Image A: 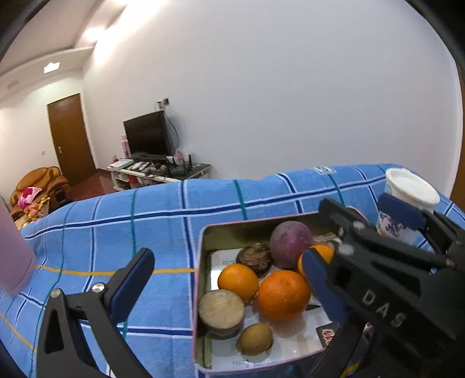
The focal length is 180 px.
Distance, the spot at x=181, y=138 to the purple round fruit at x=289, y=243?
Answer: Around 161.9 centimetres
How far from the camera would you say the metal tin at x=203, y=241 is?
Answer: Around 18.3 centimetres
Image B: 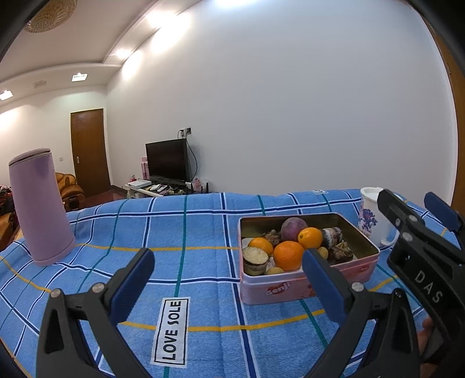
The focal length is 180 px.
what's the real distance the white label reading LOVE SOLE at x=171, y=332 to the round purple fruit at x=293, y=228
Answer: Around 22.9 centimetres
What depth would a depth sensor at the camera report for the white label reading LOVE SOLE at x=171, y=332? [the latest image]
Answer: Around 14.3 centimetres
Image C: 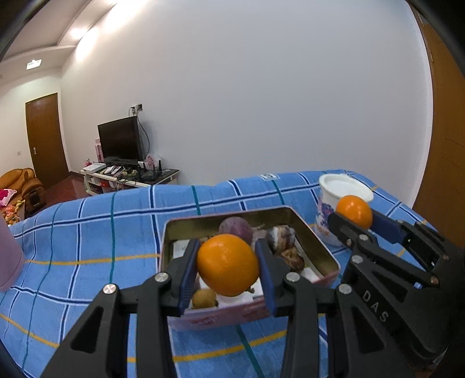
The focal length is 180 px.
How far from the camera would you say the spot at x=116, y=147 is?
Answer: Around 159.4 centimetres
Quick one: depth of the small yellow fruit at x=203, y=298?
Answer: Around 16.5 centimetres
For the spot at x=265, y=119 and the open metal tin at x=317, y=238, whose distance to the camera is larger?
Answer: The spot at x=265, y=119
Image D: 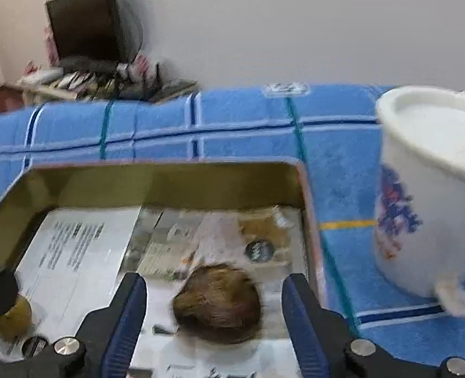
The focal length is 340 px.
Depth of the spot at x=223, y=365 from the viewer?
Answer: Around 14.7 centimetres
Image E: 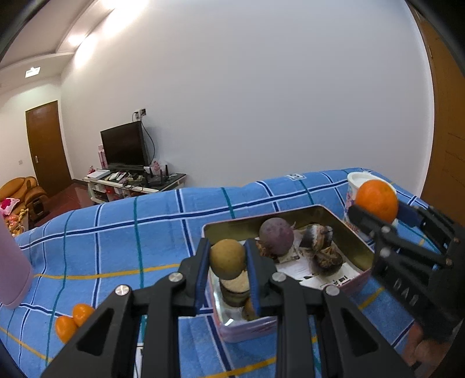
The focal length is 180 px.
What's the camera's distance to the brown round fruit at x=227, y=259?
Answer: Around 10.2 centimetres
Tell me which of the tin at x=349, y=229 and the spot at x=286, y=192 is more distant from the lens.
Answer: The spot at x=286, y=192
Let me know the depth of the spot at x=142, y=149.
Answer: Around 146.8 centimetres
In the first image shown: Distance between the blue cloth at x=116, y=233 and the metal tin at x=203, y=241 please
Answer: Around 14.1 centimetres
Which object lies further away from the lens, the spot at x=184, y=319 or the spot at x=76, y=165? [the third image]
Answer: The spot at x=76, y=165
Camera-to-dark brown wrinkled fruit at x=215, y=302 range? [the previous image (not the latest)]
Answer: Around 14.9 centimetres
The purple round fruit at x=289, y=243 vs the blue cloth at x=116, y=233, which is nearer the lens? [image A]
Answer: The purple round fruit
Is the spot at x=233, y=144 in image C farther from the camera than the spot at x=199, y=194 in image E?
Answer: Yes
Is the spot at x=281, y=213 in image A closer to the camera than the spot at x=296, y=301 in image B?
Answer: No
